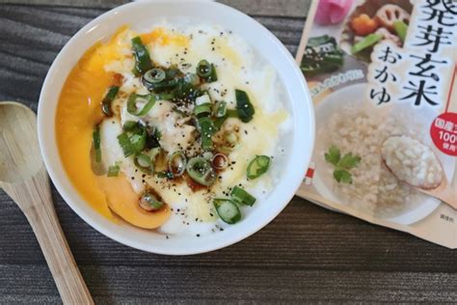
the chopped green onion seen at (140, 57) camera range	43.1 cm
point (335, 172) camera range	46.0 cm
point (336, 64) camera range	47.9 cm
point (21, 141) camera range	44.3 cm
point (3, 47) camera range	47.2 cm
